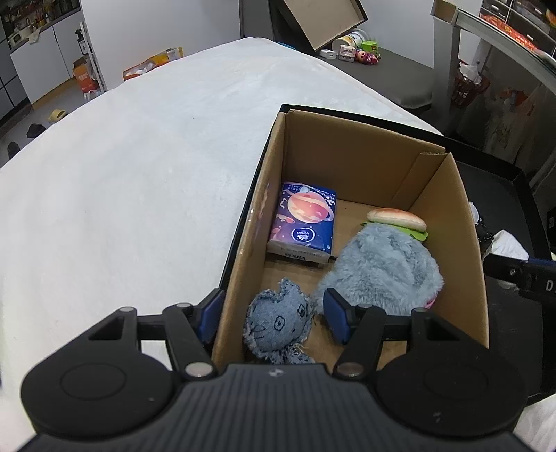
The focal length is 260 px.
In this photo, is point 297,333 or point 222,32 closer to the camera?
point 297,333

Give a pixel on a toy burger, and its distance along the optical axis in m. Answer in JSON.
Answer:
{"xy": [396, 217], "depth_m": 0.199}

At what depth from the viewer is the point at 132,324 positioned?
7.9 centimetres

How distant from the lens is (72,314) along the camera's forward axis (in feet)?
0.658

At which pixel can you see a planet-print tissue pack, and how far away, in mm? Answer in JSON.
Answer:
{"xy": [304, 223], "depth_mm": 216}

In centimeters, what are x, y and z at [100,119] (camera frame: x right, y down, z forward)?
(-34.4, -22.4, 39.2)

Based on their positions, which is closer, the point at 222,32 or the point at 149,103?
the point at 149,103

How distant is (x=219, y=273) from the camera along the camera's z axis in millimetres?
229

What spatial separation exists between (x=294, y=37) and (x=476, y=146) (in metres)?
0.688

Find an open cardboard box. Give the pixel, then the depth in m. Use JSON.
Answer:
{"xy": [351, 146], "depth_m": 0.209}

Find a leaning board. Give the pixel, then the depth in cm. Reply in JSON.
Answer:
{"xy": [324, 19], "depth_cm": 56.1}

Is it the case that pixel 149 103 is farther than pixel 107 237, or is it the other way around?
pixel 149 103

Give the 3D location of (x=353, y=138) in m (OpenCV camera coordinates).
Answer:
(0.067, -0.079, 0.201)

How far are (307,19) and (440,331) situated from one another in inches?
30.07

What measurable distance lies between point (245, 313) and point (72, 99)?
7.293 feet

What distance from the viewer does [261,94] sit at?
0.396m

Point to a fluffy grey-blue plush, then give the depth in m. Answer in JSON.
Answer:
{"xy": [382, 264], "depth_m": 0.155}

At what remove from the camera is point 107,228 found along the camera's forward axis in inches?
10.08

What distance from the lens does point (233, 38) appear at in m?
1.305

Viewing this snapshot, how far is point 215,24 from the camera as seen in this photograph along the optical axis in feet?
3.797

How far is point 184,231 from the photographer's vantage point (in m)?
0.253

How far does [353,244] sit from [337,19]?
2.629ft

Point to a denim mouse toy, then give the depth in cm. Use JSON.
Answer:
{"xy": [278, 322], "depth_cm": 16.2}
